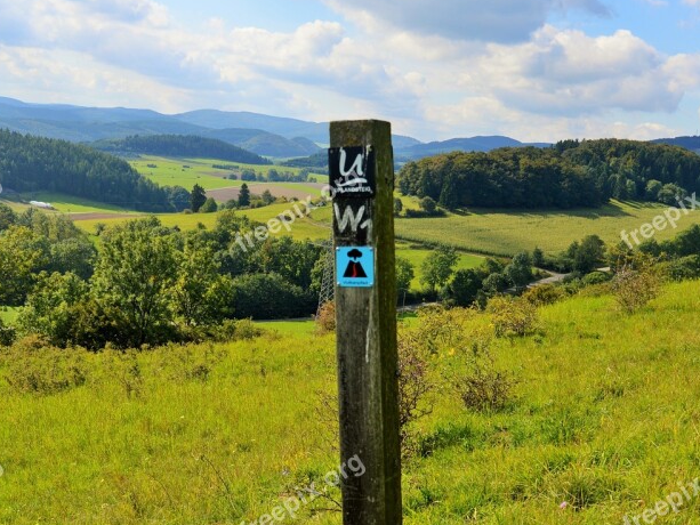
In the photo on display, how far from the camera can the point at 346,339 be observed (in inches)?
115

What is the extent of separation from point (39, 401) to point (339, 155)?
13.4 metres

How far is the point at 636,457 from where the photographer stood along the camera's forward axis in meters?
5.62

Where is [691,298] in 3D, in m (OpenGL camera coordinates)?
(9.74, -1.02, -15.66)

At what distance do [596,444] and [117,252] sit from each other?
92.8 feet

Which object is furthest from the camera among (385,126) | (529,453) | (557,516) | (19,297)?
(19,297)

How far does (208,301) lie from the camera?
3272cm

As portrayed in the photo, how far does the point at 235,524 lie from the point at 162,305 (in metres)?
24.1

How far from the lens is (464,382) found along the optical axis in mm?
9409

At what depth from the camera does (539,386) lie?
31.8ft

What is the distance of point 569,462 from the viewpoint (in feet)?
18.8

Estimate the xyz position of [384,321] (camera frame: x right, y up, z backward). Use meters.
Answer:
(0.18, -0.32, -2.94)

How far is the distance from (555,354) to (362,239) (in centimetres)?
1066

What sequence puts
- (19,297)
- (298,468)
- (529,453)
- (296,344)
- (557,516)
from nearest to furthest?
(557,516) → (529,453) → (298,468) → (296,344) → (19,297)

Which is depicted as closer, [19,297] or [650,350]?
[650,350]

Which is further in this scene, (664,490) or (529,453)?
(529,453)

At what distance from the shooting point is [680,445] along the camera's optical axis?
549 centimetres

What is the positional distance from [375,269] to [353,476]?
1.17 meters

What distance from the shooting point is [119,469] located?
346 inches

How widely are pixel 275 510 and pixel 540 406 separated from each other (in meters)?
4.53

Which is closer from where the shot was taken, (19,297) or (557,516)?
(557,516)

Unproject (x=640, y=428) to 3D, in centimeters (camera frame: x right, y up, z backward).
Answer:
(328, -188, -622)

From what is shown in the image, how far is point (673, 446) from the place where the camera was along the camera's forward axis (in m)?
5.57
